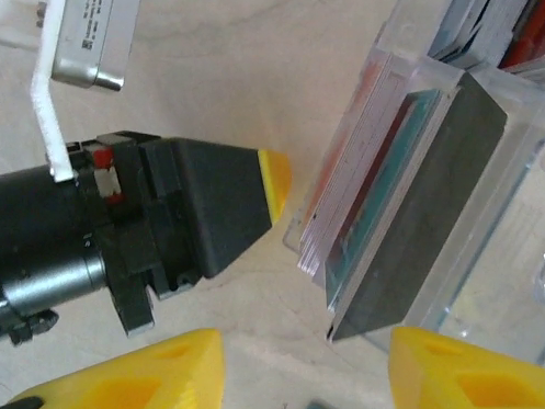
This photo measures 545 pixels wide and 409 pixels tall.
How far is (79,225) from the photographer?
0.164 m

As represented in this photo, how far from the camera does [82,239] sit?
6.48 inches

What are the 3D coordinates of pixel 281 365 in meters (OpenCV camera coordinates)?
(0.005, 0.091, 0.248)

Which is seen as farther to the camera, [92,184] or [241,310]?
[241,310]

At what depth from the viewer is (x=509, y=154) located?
195mm

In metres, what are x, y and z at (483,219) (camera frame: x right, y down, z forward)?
(0.101, 0.007, 0.201)

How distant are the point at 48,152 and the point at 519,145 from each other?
199 millimetres

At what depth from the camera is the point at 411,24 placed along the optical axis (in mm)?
207

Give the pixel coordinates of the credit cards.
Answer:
(352, 199)

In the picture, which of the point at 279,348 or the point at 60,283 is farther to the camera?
the point at 279,348

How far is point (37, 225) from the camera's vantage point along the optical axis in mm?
160

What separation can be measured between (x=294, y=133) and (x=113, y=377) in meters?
0.179

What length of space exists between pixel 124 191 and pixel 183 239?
0.119 feet

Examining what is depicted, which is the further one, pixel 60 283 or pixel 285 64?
pixel 285 64

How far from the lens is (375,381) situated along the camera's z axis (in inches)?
8.96

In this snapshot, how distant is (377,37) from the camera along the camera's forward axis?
214mm

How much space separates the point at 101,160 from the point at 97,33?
0.046 metres

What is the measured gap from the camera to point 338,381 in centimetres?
23.6
